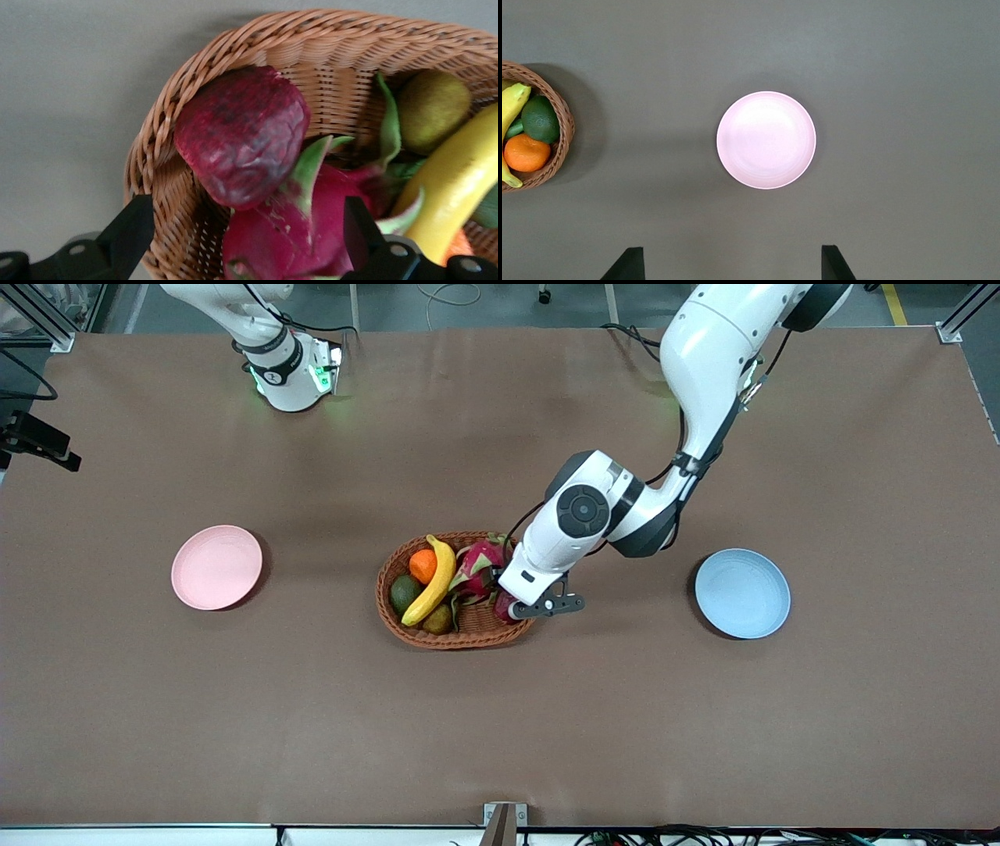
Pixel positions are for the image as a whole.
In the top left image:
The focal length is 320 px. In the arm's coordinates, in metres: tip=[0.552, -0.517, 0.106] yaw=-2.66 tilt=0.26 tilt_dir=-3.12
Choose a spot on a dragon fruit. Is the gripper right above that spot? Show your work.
Dragon fruit: at (291, 231)
Spot straight below the gripper: (245, 203)
Error right in the image ≈ 0.025 m
Error up in the image ≈ -0.020 m
Image right, in the arm's axes = (cos(yaw), sin(yaw)) = (cos(-2.66), sin(-2.66)) = (-0.886, -0.463)
Image up, in the arm's axes = (-sin(yaw), cos(yaw)) = (0.463, -0.886)
Move = error right × image right + error up × image up = 0.025 × (-0.886, -0.463) + (-0.020) × (0.463, -0.886) = (-0.031, 0.006) m
Goal = tip + move = (0.552, -0.517) + (-0.031, 0.006) = (0.521, -0.511) m
Length of the move = √((-0.031)² + 0.006²) = 0.032 m
Lined up (within 0.02 m)? 0.032 ≥ 0.02, so no
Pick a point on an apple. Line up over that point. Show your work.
Apple: at (240, 135)
Spot straight below the gripper: (245, 203)
Error right in the image ≈ -0.001 m
Error up in the image ≈ 0.039 m
Image right, in the arm's axes = (cos(yaw), sin(yaw)) = (cos(-2.66), sin(-2.66)) = (-0.886, -0.463)
Image up, in the arm's axes = (-sin(yaw), cos(yaw)) = (0.463, -0.886)
Move = error right × image right + error up × image up = -0.001 × (-0.886, -0.463) + 0.039 × (0.463, -0.886) = (0.019, -0.034) m
Goal = tip + move = (0.552, -0.517) + (0.019, -0.034) = (0.571, -0.551) m
Length of the move = √(0.019² + (-0.034)²) = 0.039 m
Lined up before the move (within 0.02 m)? 0.039 ≥ 0.02, so no
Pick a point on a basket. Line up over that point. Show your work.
Basket: at (333, 47)
Spot straight below the gripper: (245, 203)
Error right in the image ≈ 0.073 m
Error up in the image ≈ 0.078 m
Image right, in the arm's axes = (cos(yaw), sin(yaw)) = (cos(-2.66), sin(-2.66)) = (-0.886, -0.463)
Image up, in the arm's axes = (-sin(yaw), cos(yaw)) = (0.463, -0.886)
Move = error right × image right + error up × image up = 0.073 × (-0.886, -0.463) + 0.078 × (0.463, -0.886) = (-0.029, -0.103) m
Goal = tip + move = (0.552, -0.517) + (-0.029, -0.103) = (0.523, -0.620) m
Length of the move = √((-0.029)² + (-0.103)²) = 0.107 m
Lined up before the move (within 0.02 m)? 0.107 ≥ 0.02, so no
